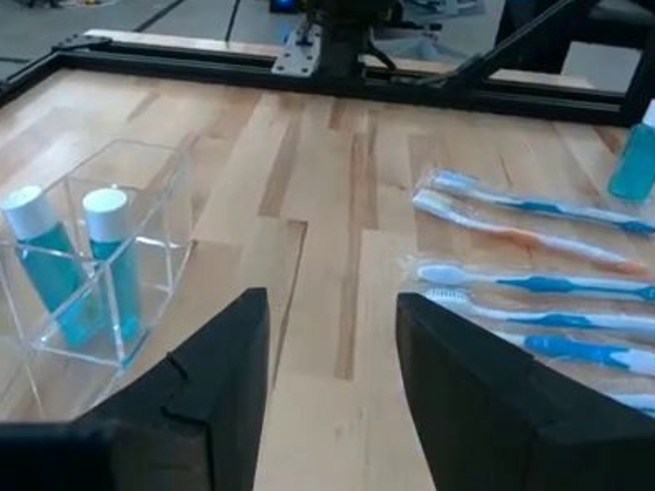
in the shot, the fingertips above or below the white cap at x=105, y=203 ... below
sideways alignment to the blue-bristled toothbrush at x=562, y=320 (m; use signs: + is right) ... 0.17
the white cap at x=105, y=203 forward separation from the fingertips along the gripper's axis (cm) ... 18
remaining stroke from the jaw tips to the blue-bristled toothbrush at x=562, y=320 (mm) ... 213
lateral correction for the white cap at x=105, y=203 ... left
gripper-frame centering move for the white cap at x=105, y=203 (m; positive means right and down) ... (-0.11, 0.04)
